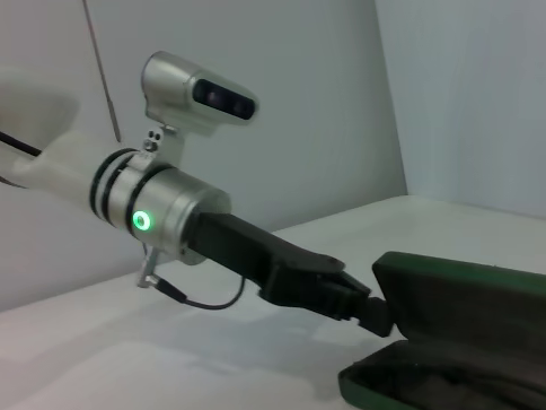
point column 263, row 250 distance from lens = 43 centimetres.
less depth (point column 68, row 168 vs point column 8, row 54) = Point column 68, row 168.
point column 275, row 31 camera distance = 87 centimetres.
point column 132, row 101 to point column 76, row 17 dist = 11 centimetres.
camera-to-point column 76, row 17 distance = 77 centimetres.
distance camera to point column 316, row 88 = 91 centimetres.
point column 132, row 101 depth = 81 centimetres.
